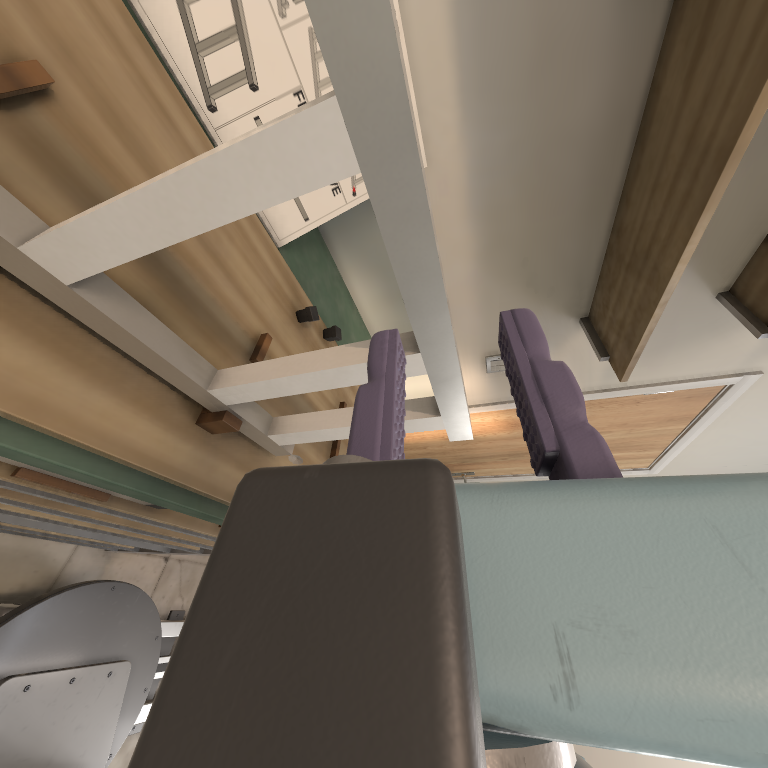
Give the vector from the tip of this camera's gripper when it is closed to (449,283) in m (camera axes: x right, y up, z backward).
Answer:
(0.166, 0.250, -0.653)

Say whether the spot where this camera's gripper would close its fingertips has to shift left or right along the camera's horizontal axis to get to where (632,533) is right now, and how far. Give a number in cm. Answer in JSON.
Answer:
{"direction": "right", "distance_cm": 2.9}

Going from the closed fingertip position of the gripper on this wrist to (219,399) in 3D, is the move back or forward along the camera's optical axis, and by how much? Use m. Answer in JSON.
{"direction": "forward", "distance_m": 0.160}

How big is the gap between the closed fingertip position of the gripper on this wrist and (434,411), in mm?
175

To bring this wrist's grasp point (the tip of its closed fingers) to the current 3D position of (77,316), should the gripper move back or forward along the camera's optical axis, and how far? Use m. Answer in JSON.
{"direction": "forward", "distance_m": 0.085}

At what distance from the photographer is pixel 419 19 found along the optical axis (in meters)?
0.428

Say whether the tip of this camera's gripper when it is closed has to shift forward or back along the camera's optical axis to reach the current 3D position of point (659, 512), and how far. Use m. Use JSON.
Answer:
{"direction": "back", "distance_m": 0.073}

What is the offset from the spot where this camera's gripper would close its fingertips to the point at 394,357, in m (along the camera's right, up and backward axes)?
(-0.004, -0.007, 0.016)

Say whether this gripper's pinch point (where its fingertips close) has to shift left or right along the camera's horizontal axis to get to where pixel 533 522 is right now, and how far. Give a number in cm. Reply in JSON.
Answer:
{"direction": "right", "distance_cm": 1.7}

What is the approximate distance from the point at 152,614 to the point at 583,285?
4.686ft

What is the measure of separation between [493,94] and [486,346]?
0.603 m

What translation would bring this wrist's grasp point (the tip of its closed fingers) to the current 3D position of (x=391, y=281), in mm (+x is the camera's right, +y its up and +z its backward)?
(12, 258, -659)

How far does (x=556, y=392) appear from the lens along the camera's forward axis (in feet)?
0.250

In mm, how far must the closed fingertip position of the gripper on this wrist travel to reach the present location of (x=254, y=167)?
100

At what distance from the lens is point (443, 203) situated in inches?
24.40

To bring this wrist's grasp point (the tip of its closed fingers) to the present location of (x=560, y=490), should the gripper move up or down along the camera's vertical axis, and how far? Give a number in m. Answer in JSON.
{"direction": "down", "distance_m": 0.035}

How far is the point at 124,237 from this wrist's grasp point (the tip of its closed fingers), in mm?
163

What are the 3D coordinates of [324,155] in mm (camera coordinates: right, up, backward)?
(-25, 95, -121)

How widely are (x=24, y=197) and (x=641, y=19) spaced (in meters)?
0.763

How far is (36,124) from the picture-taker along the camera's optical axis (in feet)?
0.693
